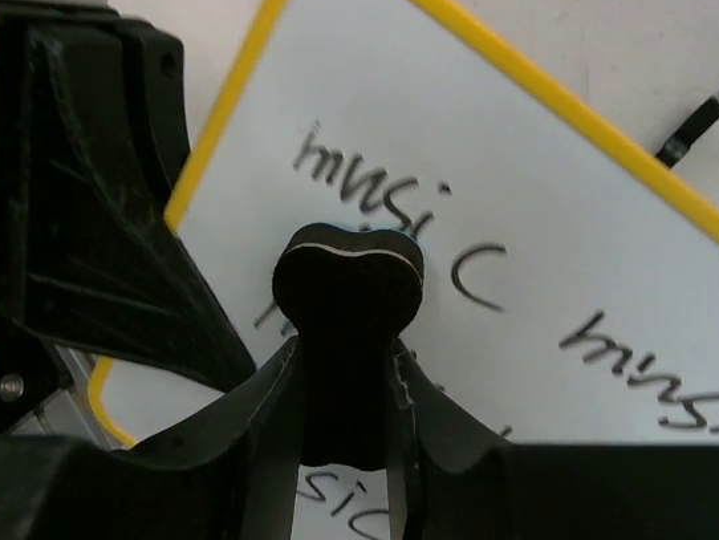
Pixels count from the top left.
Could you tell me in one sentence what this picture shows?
A close-up view from a robot gripper shows a yellow-edged white board with black handwriting on it, with dark gripper parts in front.
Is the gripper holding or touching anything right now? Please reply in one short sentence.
Yes, it is holding a dark object with rounded ends between its fingers.
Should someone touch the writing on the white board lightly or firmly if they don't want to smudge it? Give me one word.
Lightly
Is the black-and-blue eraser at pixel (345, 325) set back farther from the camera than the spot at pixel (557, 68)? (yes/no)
no
